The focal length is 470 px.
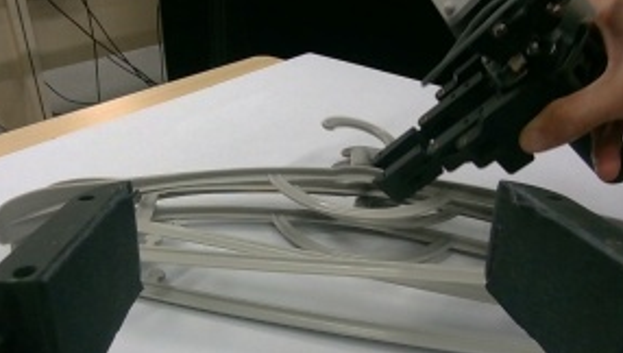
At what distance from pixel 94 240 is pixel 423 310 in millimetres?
235

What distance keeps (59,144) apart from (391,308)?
0.333 meters

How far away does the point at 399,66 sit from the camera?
111.0 cm

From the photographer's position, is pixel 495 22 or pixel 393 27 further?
pixel 393 27

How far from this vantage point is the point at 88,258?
0.244ft

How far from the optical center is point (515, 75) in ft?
0.831

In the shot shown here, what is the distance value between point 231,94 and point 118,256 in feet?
1.581

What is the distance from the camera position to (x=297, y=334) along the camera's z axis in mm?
255

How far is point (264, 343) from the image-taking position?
0.249 metres

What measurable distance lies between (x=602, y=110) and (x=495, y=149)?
0.163 feet

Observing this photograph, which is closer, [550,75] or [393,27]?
[550,75]

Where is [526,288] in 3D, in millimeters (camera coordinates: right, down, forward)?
(41, 22, 94)

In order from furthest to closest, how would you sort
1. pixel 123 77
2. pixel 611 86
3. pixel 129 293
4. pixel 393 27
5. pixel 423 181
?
pixel 123 77 > pixel 393 27 > pixel 423 181 > pixel 611 86 > pixel 129 293

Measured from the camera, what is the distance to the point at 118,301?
8.7 centimetres

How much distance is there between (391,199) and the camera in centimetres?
30.6

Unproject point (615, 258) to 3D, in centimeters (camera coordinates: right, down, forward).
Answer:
(4.5, 1.2, 7.4)

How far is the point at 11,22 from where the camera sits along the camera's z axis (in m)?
1.413

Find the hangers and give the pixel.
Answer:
(251,240)
